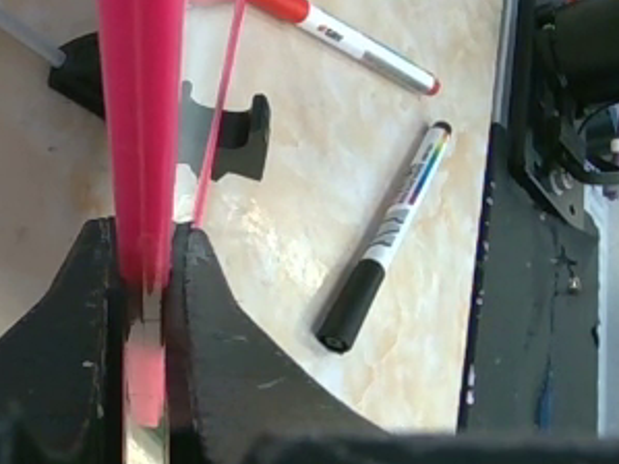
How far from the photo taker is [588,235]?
0.540 m

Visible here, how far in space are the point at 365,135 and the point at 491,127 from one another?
124 millimetres

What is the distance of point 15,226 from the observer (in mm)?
224

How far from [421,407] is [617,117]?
1.072 ft

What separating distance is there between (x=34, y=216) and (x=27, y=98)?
3.3 cm

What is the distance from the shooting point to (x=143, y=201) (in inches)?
3.76

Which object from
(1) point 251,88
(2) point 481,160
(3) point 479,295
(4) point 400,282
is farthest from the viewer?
(2) point 481,160

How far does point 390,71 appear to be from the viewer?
392 millimetres

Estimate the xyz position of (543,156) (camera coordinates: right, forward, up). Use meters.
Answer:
(0.120, 0.499, 0.041)

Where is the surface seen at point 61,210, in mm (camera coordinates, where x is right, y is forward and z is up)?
(-68, 238, 6)

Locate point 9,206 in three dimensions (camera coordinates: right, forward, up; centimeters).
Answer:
(-7.8, 22.4, 0.6)

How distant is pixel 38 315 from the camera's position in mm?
102

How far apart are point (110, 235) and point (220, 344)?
4.4cm

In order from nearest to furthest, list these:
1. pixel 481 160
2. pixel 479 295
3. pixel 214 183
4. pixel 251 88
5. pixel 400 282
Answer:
pixel 214 183 → pixel 251 88 → pixel 400 282 → pixel 479 295 → pixel 481 160

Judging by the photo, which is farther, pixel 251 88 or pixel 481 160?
pixel 481 160

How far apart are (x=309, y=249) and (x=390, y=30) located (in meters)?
0.131

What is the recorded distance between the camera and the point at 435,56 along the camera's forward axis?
1.459 feet

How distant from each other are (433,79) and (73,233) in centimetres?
22.5

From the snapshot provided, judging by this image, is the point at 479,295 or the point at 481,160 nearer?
the point at 479,295

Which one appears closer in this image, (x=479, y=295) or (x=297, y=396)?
(x=297, y=396)

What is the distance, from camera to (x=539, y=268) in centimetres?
48.1

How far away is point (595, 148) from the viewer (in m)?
0.553

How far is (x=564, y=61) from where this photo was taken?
519 millimetres
